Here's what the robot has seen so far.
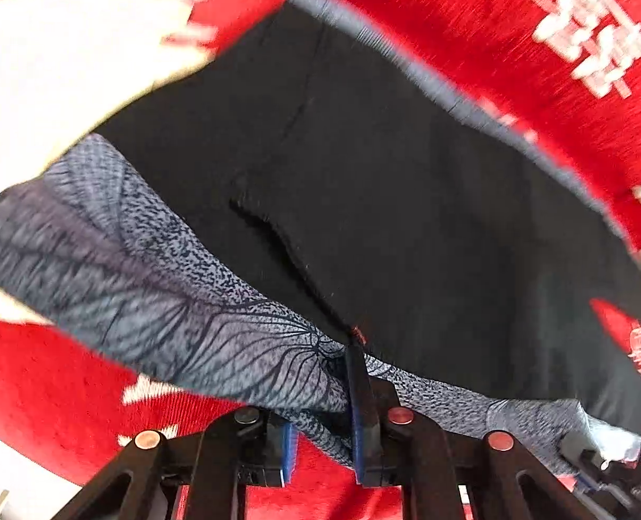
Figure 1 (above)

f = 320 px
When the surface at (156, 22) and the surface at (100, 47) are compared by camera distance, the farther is the surface at (156, 22).
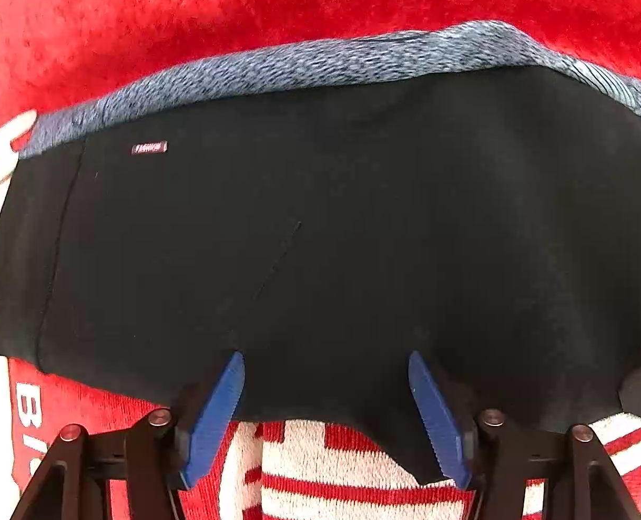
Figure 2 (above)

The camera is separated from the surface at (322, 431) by 0.125 m.
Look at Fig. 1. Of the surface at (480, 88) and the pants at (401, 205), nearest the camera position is the pants at (401, 205).
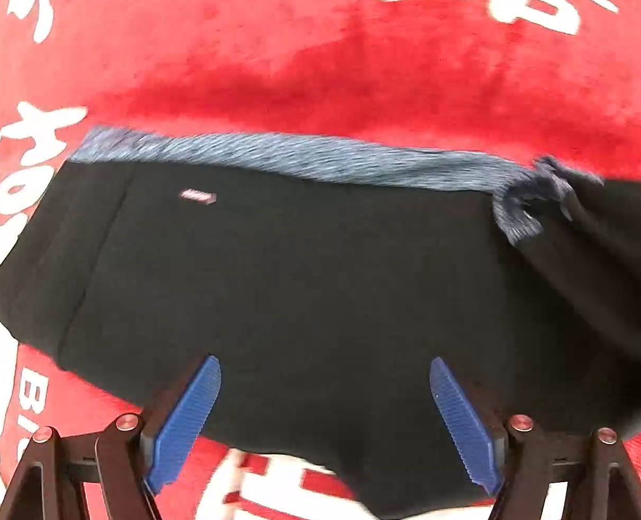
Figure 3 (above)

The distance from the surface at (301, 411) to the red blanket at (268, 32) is 0.259 m.
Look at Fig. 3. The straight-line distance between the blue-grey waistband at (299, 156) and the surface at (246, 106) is 0.089 m.
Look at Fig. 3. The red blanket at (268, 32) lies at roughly 0.199 m from the camera.
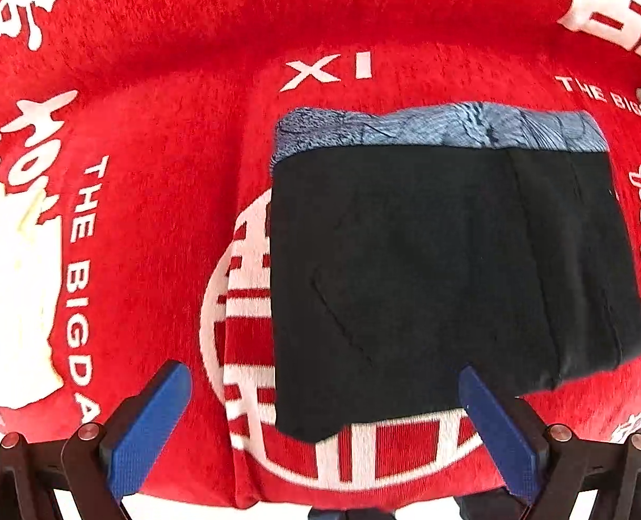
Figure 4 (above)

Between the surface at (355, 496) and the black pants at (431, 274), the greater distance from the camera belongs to the surface at (355, 496).
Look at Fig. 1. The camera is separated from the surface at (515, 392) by 0.182 m.
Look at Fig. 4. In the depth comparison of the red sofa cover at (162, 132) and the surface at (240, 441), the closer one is the surface at (240, 441).
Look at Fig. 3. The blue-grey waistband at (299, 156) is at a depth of 0.226 m.
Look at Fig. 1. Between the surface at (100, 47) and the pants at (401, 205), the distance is 0.249 m.
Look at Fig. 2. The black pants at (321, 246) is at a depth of 0.144 m.
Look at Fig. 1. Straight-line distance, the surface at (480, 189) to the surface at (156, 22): 0.298 m.
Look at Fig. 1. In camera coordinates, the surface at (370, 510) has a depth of 0.180 m.
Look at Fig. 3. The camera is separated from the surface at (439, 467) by 0.140 m.
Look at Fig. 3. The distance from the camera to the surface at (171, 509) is 0.146 m.
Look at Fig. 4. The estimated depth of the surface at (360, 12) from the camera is 0.287 m.
